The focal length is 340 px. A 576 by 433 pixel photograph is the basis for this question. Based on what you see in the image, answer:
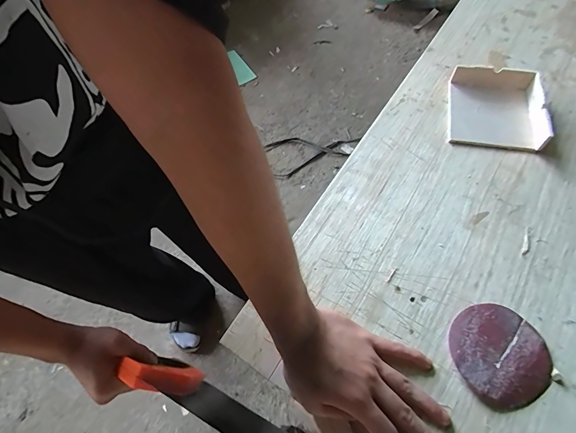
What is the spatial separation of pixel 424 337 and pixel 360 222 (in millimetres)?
148

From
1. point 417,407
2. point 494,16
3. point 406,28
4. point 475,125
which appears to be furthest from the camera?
point 406,28

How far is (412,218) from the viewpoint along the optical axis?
1.387 feet

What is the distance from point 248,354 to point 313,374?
89mm

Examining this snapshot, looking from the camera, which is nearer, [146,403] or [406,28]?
[146,403]

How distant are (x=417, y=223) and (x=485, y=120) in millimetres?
195

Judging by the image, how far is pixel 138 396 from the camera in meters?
1.022

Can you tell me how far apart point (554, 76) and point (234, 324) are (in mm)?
587

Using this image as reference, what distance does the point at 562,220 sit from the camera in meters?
0.415

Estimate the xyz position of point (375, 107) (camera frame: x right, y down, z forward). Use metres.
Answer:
(0.393, -0.493, 1.527)

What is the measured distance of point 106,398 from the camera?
0.377 meters

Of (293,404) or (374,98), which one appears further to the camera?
(374,98)

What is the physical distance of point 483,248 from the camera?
403 millimetres

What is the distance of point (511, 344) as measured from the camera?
346mm

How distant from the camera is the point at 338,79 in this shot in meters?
1.631

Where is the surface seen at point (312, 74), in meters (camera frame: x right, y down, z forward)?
(0.118, -0.693, 1.658)

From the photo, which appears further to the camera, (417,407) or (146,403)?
(146,403)

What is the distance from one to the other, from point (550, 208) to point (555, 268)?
80 mm

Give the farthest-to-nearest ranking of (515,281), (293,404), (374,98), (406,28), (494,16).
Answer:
(406,28) > (374,98) > (293,404) > (494,16) > (515,281)

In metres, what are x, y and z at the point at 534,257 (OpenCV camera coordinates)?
(0.286, 0.047, 0.393)

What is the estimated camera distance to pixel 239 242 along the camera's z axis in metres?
0.229

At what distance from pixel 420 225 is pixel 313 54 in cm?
151.2

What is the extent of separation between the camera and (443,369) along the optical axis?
34.5 centimetres
